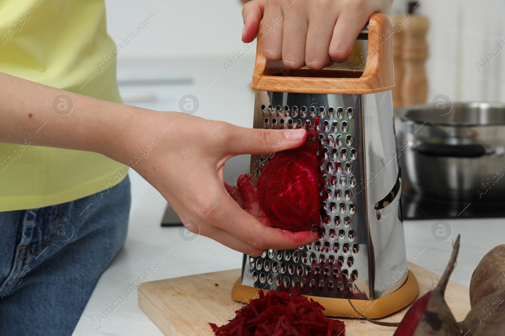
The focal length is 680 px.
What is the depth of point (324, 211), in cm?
53.8
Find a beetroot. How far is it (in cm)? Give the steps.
Location: (292, 188)
Endpoints: (288, 230), (297, 148)
Apparent size = sqrt((297 - 288)**2 + (230 - 148)**2) = 82 px
Real size ~ 6.3 cm
Distance = focal length * real size / apparent size = 680 * 6.3 / 82 = 52.2 cm
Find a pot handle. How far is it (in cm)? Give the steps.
Location: (451, 150)
Endpoints: (415, 148), (485, 151)
Apparent size = sqrt((485 - 415)**2 + (151 - 148)**2) = 70 px
Real size ~ 7.9 cm
Distance = focal length * real size / apparent size = 680 * 7.9 / 70 = 76.7 cm
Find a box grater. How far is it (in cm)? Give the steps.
Location: (348, 182)
Endpoints: (348, 316), (371, 18)
Apparent size = sqrt((371 - 348)**2 + (316 - 18)**2) = 299 px
Real size ~ 23.4 cm
Distance = focal length * real size / apparent size = 680 * 23.4 / 299 = 53.2 cm
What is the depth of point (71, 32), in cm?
65.9
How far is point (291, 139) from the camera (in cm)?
51.4
